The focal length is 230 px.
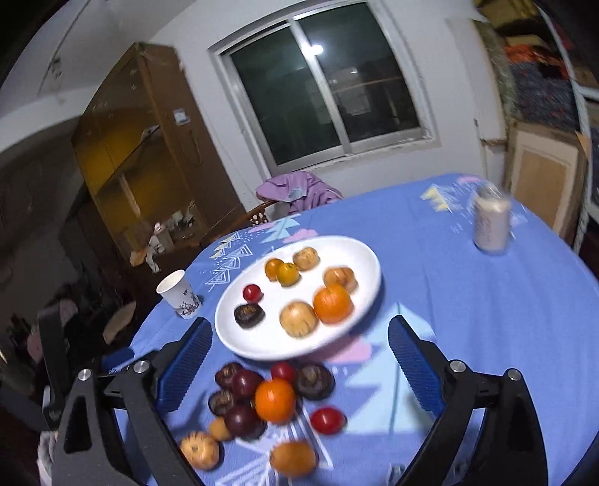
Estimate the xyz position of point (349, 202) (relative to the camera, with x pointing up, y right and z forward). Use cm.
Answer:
(14.1, 12.8, 59.7)

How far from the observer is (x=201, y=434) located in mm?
170

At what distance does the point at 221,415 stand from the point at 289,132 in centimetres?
157.7

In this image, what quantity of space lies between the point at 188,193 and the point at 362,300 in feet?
3.907

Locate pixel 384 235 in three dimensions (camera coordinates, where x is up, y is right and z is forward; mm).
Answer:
(37, 158, 416)

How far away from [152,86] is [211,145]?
0.609 meters

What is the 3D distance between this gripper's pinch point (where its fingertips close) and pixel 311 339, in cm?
15.6

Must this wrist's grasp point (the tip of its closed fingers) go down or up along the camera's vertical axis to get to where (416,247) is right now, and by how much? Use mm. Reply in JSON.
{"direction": "up", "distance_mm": 49}

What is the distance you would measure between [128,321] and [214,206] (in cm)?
112.0

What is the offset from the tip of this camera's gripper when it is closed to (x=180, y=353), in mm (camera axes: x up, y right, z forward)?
(-4, -51, -50)

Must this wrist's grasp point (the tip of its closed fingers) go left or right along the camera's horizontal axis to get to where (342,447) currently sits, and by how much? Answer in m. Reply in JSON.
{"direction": "right", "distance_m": 0.036}

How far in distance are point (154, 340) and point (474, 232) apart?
2.031ft

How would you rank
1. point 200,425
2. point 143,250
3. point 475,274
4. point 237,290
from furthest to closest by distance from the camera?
point 143,250 > point 237,290 > point 475,274 > point 200,425

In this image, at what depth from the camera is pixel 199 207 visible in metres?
1.213

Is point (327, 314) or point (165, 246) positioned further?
point (165, 246)

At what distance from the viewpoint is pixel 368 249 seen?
0.335 metres

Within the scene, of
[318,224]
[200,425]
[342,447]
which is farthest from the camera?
[318,224]

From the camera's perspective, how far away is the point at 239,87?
1249 millimetres

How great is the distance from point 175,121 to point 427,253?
1.403 metres

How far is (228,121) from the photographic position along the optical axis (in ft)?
4.200

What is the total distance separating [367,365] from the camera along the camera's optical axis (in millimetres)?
218

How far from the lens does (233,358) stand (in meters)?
0.293

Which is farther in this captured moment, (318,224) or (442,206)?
(318,224)

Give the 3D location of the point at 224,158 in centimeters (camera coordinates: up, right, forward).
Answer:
(66.4, -52.6, 142.9)

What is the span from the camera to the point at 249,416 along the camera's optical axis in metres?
0.181

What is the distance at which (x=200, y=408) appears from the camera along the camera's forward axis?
228 millimetres

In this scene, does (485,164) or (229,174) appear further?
(229,174)
